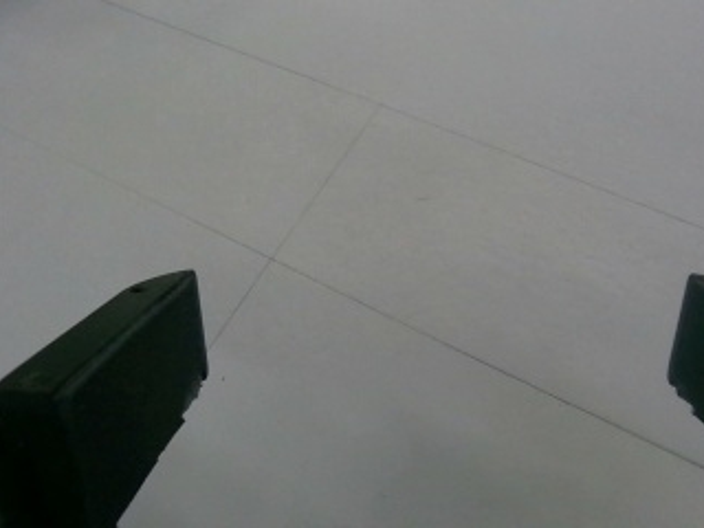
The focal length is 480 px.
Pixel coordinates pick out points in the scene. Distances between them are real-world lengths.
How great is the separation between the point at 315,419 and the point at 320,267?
0.06 metres

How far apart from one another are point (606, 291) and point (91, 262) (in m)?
0.20

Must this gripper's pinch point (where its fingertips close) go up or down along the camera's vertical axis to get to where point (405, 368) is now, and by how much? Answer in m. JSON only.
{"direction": "down", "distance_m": 0.031}

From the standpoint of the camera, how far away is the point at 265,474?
0.524 feet

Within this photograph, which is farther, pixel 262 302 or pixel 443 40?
pixel 443 40

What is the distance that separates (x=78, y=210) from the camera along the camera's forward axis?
0.21 meters

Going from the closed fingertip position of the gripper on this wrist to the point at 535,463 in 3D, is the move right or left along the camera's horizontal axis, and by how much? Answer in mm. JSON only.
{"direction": "right", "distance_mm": 43}

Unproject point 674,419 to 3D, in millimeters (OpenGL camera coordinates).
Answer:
(112, -54, -156)

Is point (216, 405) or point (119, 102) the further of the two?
point (119, 102)

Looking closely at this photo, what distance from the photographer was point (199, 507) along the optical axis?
0.516 ft

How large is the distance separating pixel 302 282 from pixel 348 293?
0.02m

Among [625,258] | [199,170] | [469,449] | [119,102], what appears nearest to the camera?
[469,449]

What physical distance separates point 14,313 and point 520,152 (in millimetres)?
216

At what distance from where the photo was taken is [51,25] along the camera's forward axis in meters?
0.27

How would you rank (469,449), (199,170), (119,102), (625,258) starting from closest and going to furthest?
(469,449) < (625,258) < (199,170) < (119,102)

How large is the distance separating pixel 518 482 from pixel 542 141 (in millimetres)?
144

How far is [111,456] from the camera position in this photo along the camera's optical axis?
0.07 m

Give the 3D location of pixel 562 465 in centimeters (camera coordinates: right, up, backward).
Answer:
(7.0, -6.7, -15.3)

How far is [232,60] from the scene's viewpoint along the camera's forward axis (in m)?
0.25

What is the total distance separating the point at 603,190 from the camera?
0.20 metres

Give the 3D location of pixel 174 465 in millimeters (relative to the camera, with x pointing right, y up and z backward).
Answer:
(-58, -67, -163)

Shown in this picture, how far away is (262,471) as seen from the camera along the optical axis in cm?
16.0

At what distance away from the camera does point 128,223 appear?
208 millimetres

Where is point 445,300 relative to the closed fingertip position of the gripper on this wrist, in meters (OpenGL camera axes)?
(0.018, -0.008, -0.070)

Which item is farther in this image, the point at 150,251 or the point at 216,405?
the point at 150,251

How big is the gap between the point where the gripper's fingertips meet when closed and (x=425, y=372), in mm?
68

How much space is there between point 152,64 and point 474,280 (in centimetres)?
19.4
